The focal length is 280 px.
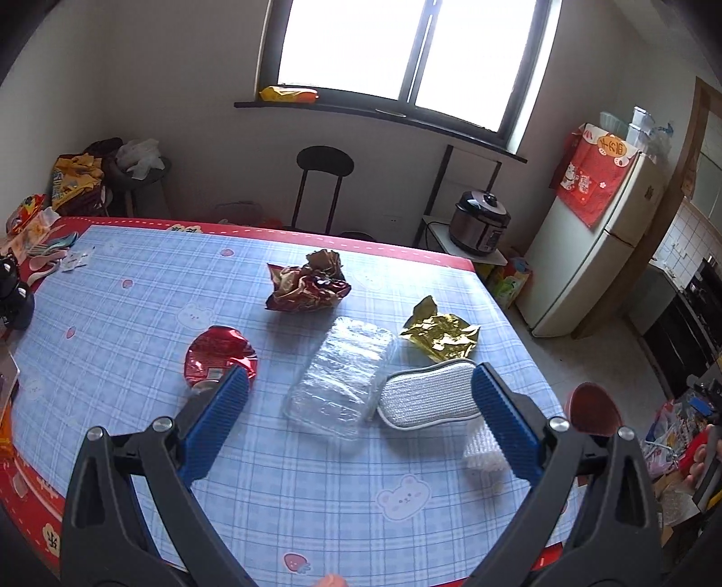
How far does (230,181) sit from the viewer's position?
1170 millimetres

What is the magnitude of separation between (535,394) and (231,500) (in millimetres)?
463

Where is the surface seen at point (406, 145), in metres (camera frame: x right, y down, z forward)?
(0.221, -0.706, 1.216)

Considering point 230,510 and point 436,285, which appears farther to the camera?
point 436,285

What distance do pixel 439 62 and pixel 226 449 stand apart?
5.406ft

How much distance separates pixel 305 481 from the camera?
10.22 inches

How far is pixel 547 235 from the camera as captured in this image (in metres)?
1.450

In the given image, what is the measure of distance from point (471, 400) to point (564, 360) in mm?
1716

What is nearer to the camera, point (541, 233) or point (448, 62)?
point (448, 62)

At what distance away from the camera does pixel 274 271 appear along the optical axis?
42.3 cm

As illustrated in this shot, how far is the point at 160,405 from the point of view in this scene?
273 millimetres

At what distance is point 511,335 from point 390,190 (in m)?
1.108

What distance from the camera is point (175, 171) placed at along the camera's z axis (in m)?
1.047

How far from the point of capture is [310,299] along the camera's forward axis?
392 mm

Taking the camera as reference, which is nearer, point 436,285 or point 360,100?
point 436,285

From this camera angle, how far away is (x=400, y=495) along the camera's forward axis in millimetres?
263

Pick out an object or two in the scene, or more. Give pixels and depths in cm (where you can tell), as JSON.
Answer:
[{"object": "grey mesh sponge", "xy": [427, 393]}, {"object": "crumpled red-and-gold snack bag", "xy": [307, 285]}, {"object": "checked tablecloth", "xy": [136, 307], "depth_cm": 36.6}]

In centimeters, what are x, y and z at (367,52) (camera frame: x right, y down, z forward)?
(2.9, -113.0, 96.2)
